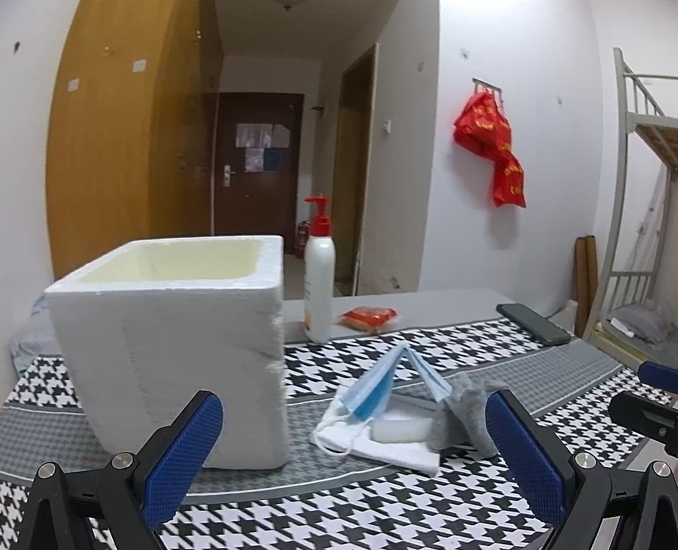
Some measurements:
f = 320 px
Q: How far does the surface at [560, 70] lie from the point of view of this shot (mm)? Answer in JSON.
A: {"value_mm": 1388}
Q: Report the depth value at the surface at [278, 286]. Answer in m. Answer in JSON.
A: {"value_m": 0.185}
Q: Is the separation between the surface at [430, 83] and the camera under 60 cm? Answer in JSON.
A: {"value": false}
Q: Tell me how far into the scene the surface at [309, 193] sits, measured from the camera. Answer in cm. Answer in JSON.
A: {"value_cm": 387.5}
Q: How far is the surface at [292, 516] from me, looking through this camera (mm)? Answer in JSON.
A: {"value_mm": 181}
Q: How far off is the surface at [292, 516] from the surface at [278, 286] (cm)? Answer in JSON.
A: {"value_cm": 16.8}
